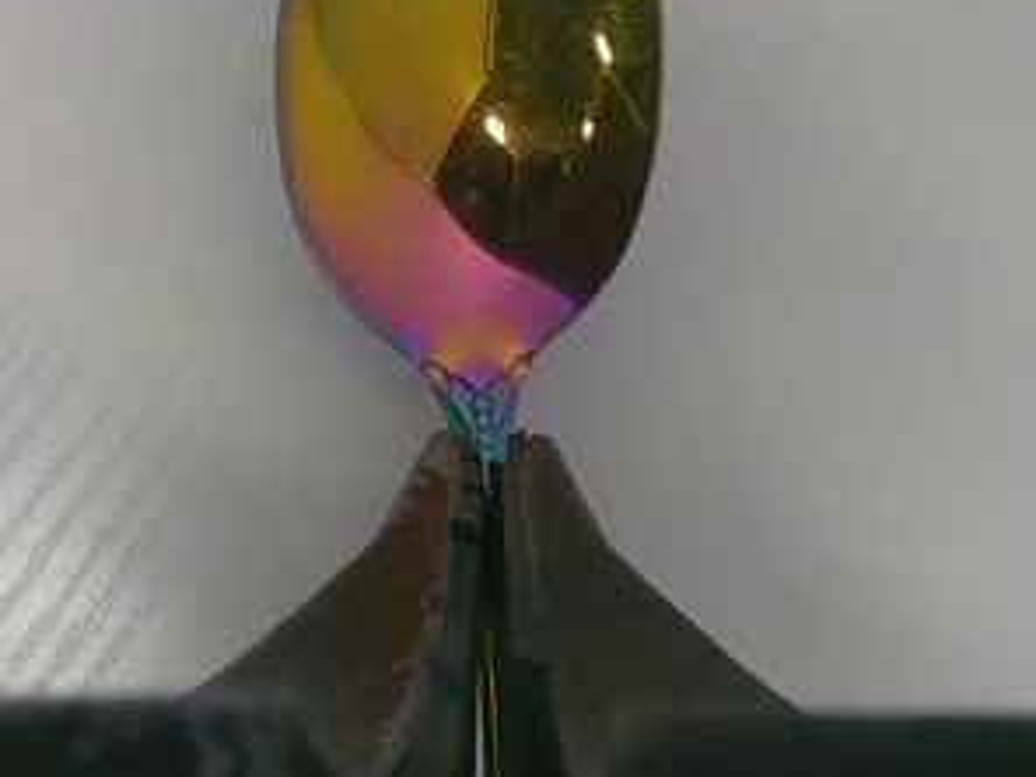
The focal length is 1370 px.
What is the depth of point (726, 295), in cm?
16.9
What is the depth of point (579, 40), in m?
0.134
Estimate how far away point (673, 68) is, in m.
0.170
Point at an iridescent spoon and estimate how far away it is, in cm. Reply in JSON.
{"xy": [470, 12], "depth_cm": 13.2}
